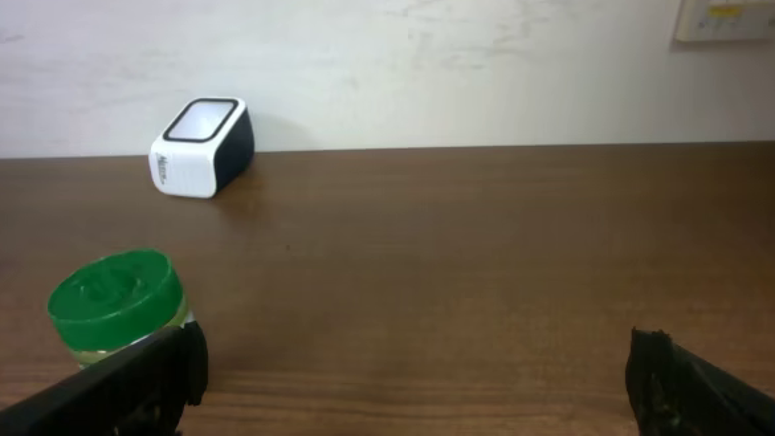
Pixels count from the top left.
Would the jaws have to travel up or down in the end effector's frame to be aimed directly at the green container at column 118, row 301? down
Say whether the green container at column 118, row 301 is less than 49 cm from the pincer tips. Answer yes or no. yes
